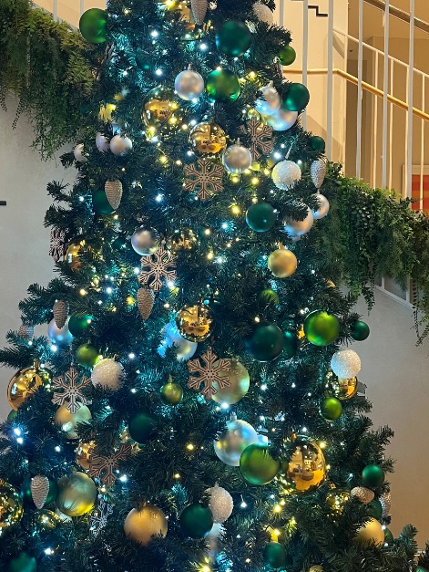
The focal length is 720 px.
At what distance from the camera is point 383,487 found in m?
2.14

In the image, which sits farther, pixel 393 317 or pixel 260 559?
pixel 393 317

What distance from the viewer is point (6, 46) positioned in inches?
105

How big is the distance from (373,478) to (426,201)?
216 inches

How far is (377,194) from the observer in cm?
272

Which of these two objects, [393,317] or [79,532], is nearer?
[79,532]

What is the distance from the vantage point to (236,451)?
1.64 meters

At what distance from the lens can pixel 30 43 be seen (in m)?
2.66

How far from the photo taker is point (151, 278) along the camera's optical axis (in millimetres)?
1756

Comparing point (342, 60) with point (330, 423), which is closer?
point (330, 423)

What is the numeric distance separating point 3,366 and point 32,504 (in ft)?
3.90

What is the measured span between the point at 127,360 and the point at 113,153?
1.76 feet

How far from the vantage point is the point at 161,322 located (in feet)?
5.97

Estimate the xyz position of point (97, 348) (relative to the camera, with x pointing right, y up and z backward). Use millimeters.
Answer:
(-291, -152, -1797)

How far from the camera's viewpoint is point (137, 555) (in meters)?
1.61

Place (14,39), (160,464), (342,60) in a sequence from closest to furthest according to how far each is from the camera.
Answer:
(160,464), (14,39), (342,60)

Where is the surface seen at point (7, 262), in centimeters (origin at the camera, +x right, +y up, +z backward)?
(-83, 10, -290)

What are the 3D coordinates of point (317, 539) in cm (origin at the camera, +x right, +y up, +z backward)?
(26, -63, -183)

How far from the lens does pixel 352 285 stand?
2786 mm

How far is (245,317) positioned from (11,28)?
163 cm

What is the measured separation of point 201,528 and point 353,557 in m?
0.47

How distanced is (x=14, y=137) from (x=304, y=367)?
1649 millimetres

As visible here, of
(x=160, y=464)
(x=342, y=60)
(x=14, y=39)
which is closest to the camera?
(x=160, y=464)
